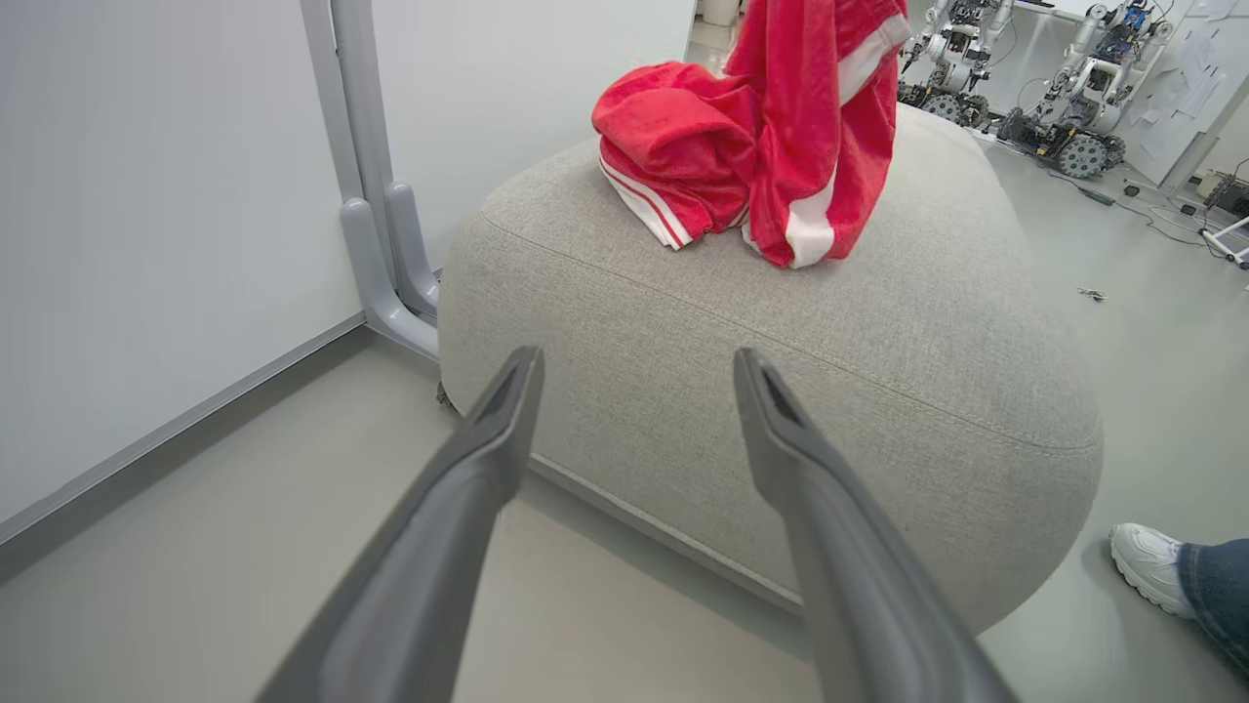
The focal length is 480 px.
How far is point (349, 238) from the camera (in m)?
0.592
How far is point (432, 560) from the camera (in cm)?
6.1
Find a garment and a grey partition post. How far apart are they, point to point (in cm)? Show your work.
Garment: at (765, 140), depth ≈ 34.1 cm
Grey partition post: at (366, 198), depth ≈ 60.1 cm
Offset across the image ≈ 43.5 cm
Depth offset = 60.1 − 34.1 = 26.0 cm
Straight-line distance = √(offset across the image² + depth offset²) = √(43.5² + 26.0²) = 50.7 cm
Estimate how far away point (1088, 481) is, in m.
0.296
